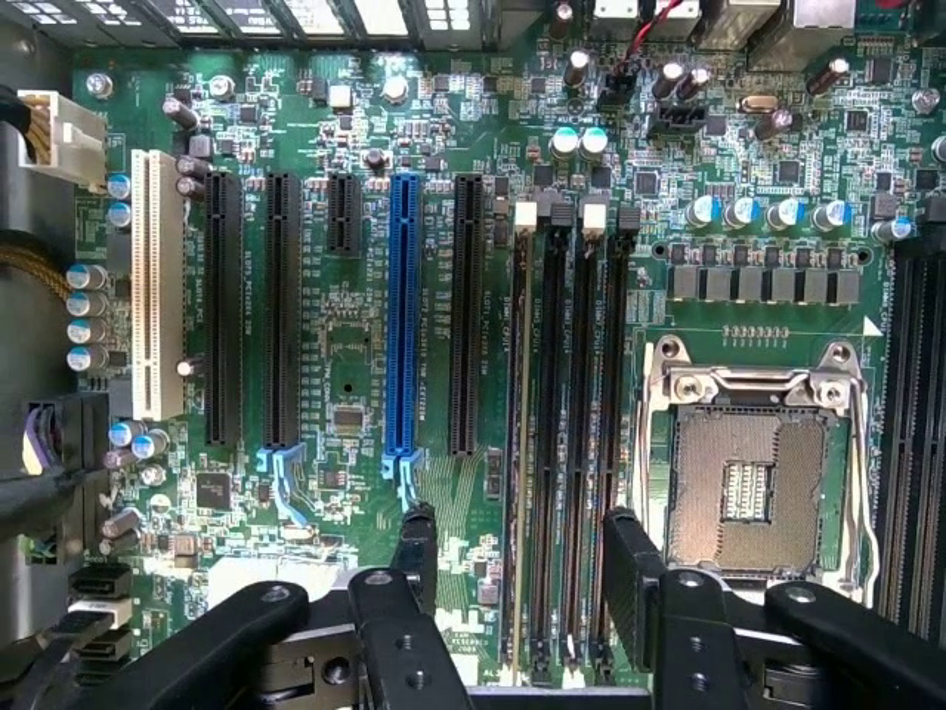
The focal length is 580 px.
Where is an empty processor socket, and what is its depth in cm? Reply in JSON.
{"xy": [754, 488], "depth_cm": 19.4}
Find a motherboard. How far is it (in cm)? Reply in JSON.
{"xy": [339, 370], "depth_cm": 19.8}
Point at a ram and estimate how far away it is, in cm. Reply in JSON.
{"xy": [519, 429], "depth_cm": 19.5}
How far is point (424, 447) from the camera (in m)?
0.198
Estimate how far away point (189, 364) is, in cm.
18.9
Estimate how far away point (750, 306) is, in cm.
19.1
